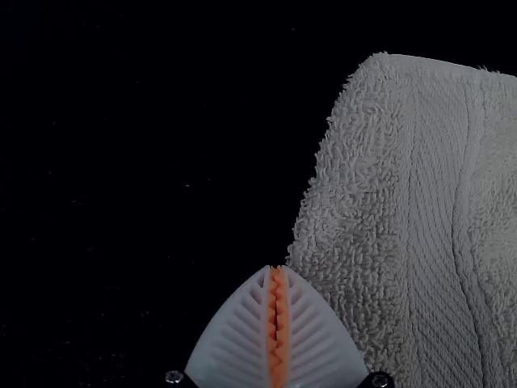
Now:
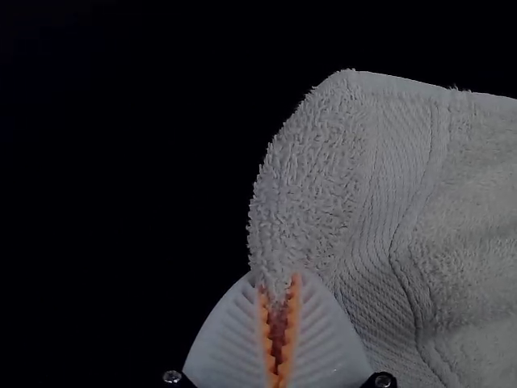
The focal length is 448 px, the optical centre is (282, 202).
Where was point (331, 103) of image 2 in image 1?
moved
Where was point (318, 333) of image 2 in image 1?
moved
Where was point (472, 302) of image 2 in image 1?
out of view
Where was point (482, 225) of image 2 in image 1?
out of view
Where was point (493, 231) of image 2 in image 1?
out of view
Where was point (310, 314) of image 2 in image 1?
moved
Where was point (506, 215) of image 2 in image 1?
out of view
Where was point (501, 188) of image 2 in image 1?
out of view
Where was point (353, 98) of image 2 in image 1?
moved
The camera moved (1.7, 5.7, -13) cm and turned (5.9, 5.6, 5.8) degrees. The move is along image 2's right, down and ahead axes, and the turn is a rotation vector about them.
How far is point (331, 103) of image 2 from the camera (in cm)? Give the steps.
Match in image 1: it moved, so can't triangulate
Depth by eye ≈ 15.8 cm
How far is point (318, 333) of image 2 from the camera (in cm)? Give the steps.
Match in image 1: it moved, so can't triangulate
Depth by eye ≈ 11.0 cm
